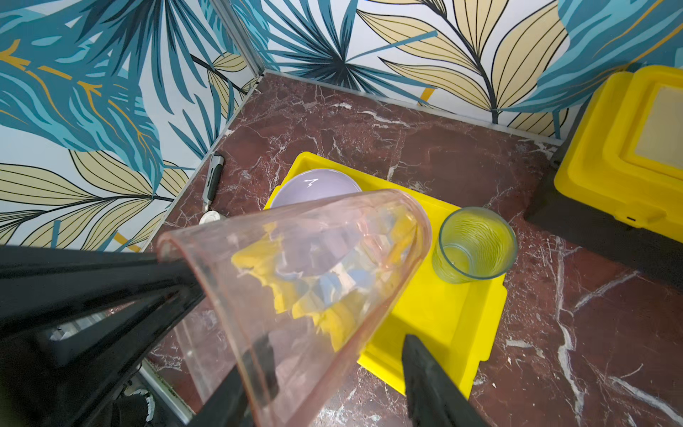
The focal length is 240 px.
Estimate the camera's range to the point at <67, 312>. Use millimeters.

74 mm.

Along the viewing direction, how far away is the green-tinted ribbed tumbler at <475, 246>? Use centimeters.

37.6 cm.

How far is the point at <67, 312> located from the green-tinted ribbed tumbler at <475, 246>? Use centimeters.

42.8 cm.

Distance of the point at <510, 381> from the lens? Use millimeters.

346 mm.

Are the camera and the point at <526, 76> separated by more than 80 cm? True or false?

False.

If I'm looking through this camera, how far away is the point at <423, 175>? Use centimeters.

48.8 cm.

